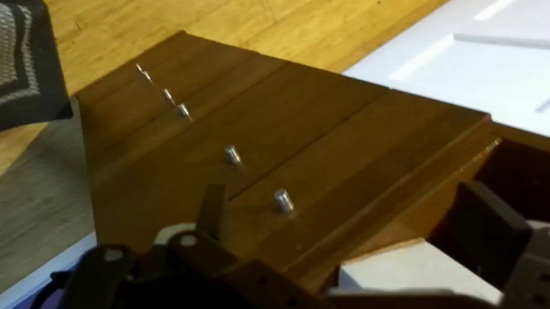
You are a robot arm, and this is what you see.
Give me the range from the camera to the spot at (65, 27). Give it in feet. ~3.7 ft
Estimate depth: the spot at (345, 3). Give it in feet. ~4.9 ft
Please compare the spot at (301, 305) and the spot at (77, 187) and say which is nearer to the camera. The spot at (301, 305)
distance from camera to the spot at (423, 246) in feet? ~1.1 ft
